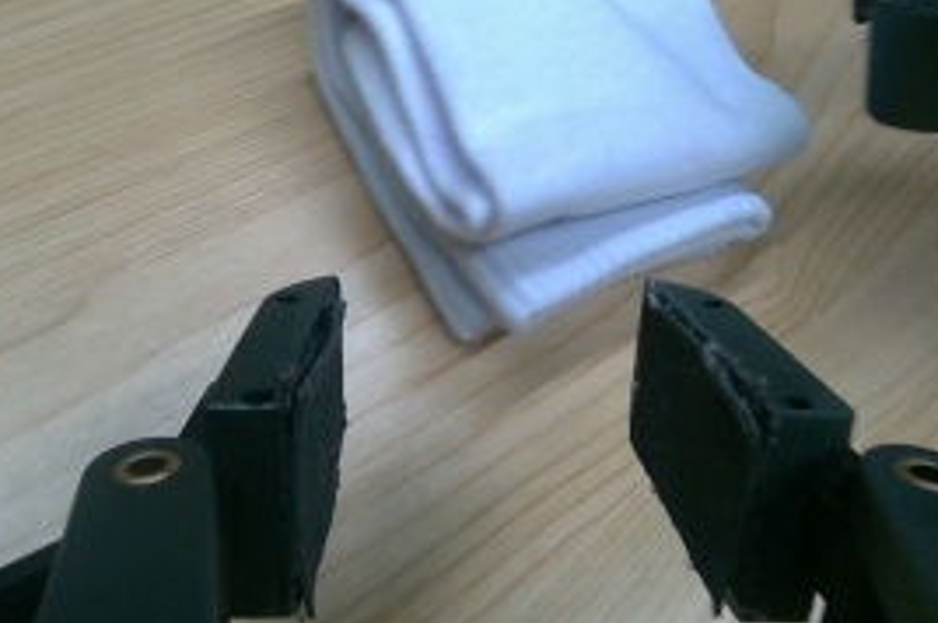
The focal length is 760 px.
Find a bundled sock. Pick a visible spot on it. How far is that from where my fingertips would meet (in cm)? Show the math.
Where the fingertips would meet: at (481, 348), depth ≈ 11.4 cm
Bundled sock: at (558, 113), depth ≈ 13.8 cm
Forward = object depth - fingertip depth = 13.8 - 11.4 = 2.4 cm
Right of the fingertips ≈ 1.6 cm
Down from the fingertips ≈ -4.1 cm
Total distance = √(forward² + right² + down²) = √(2.4² + 1.6² + (-4.1)²) = 5.0 cm
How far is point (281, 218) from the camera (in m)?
0.154
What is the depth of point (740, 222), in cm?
15.7
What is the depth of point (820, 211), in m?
0.191
